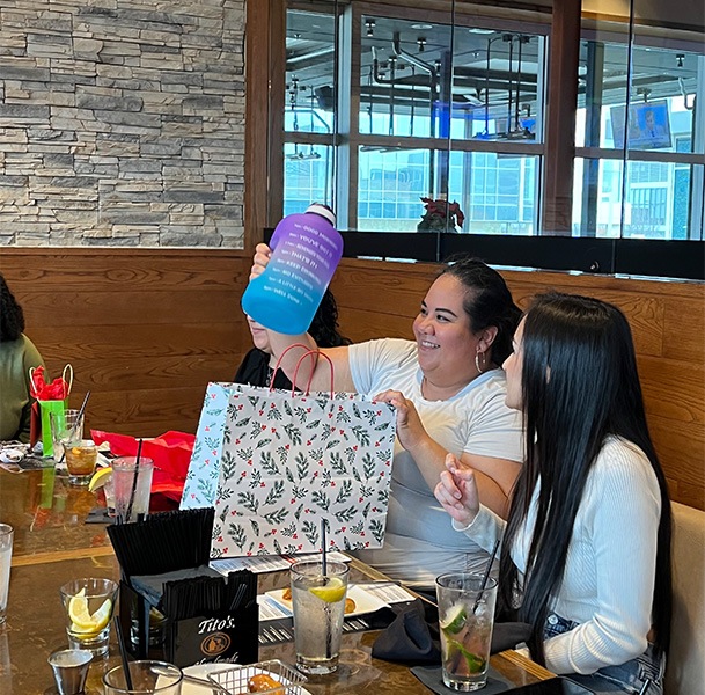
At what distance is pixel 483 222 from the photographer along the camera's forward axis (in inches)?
137

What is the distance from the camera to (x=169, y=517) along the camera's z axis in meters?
1.35

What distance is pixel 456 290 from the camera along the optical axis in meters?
2.27

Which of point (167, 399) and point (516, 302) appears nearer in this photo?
point (516, 302)

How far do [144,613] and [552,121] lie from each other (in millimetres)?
2565

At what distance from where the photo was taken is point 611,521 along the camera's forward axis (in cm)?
160

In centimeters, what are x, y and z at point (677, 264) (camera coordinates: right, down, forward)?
(82, -21, 246)

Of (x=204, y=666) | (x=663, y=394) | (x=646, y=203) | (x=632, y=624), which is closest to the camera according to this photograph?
(x=204, y=666)

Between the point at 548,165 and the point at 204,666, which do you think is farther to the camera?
the point at 548,165

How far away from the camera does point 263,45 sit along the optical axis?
4.44 meters

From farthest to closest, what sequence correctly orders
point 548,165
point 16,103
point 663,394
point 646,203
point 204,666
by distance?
1. point 16,103
2. point 548,165
3. point 646,203
4. point 663,394
5. point 204,666

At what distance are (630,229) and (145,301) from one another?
238 centimetres

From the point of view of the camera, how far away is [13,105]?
13.2 feet

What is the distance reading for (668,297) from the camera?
230cm

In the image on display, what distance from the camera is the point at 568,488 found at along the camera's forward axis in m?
1.68

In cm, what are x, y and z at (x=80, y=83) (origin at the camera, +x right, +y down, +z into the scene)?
(-114, -111, 413)

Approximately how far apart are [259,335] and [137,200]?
212cm

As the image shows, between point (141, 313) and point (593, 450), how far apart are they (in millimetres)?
3053

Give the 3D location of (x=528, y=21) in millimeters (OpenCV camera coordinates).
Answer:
(628, -1163, 3510)

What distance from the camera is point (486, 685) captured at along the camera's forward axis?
4.19 ft

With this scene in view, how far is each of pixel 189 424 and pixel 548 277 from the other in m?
2.27

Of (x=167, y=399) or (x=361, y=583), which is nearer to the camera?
(x=361, y=583)

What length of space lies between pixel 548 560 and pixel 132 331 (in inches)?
119
